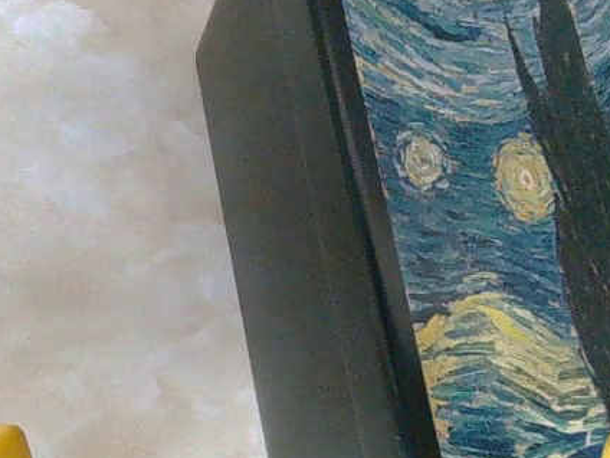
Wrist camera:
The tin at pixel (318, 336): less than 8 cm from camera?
nope

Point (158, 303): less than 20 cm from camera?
yep

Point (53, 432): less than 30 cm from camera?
yep

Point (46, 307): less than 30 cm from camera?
yep

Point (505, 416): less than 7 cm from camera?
nope

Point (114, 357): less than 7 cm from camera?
nope

